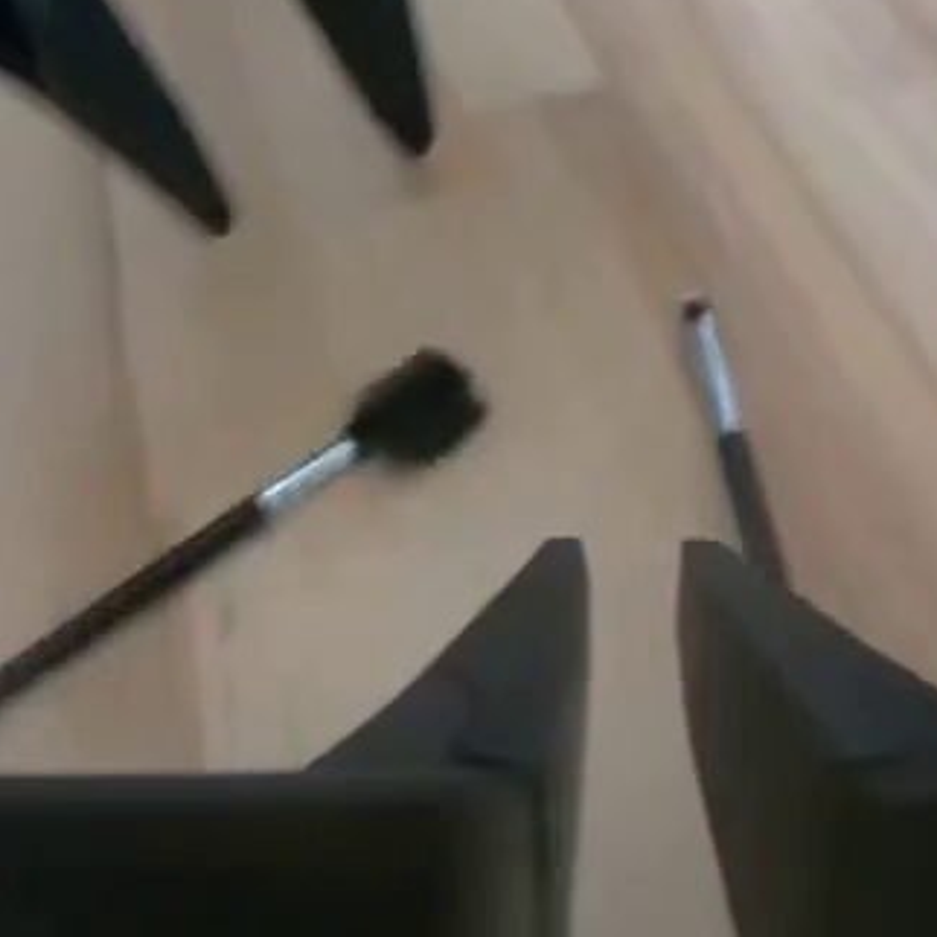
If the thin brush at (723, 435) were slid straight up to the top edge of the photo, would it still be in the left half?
No

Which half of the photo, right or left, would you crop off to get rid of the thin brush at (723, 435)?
Right

